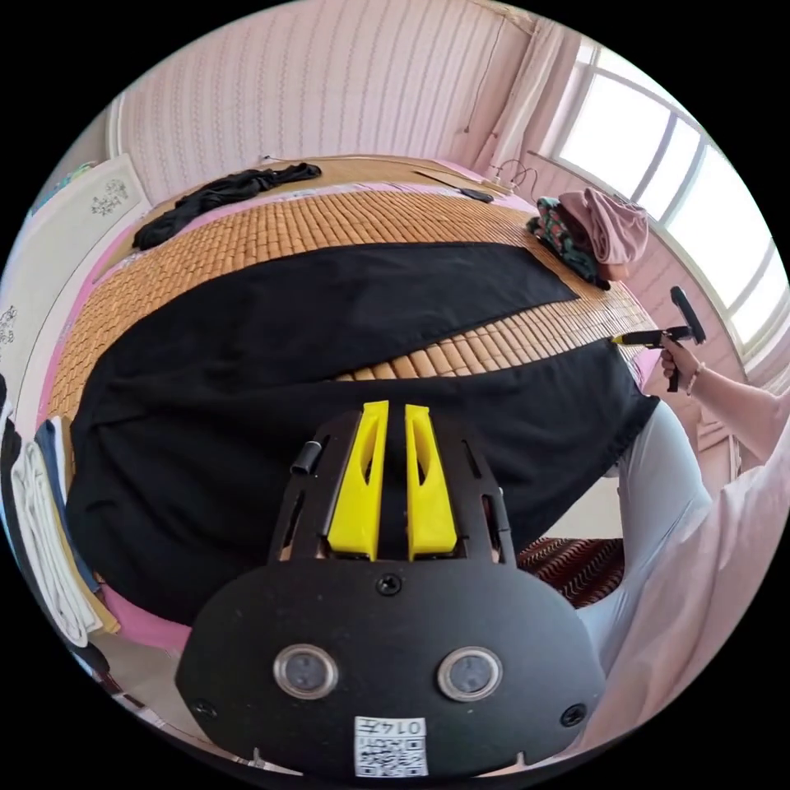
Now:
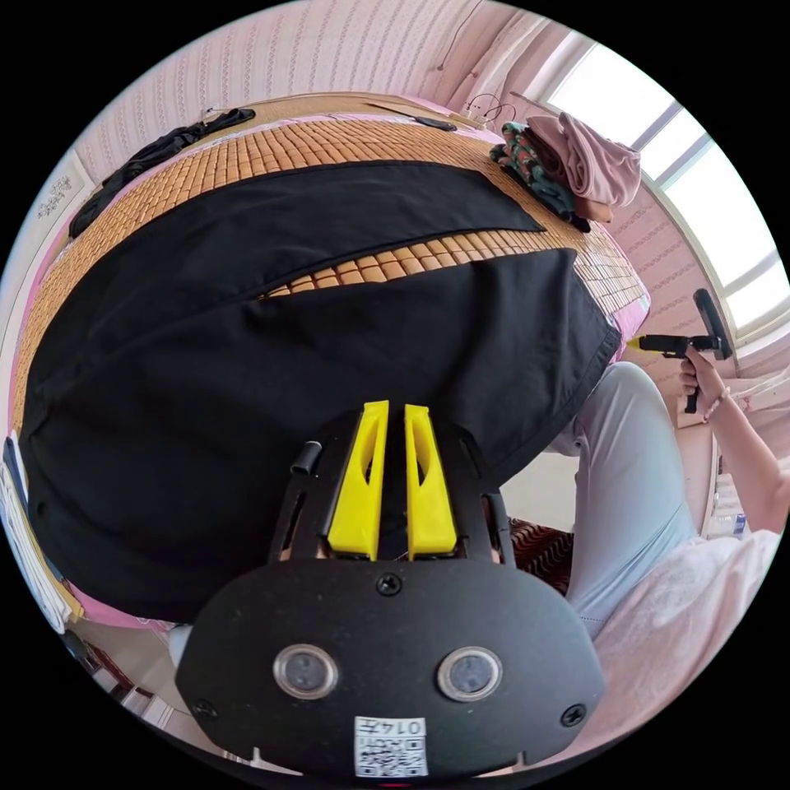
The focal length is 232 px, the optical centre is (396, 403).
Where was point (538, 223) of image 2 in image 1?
[573, 291]
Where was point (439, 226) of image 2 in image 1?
[511, 306]
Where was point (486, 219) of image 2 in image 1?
[542, 295]
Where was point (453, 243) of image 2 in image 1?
[526, 318]
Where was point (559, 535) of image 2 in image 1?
[606, 543]
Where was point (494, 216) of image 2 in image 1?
[546, 291]
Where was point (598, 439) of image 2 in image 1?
[631, 458]
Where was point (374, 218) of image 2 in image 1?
[475, 297]
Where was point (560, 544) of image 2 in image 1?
[606, 551]
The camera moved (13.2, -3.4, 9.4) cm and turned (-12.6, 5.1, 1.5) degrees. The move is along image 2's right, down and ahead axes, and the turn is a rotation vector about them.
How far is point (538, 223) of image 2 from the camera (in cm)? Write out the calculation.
In image 1: (573, 291)
Lens distortion: too large to triangulate
Estimated depth: about 36.0 cm
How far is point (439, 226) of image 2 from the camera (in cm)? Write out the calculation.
In image 1: (511, 306)
Lens distortion: too large to triangulate
Estimated depth: about 26.7 cm
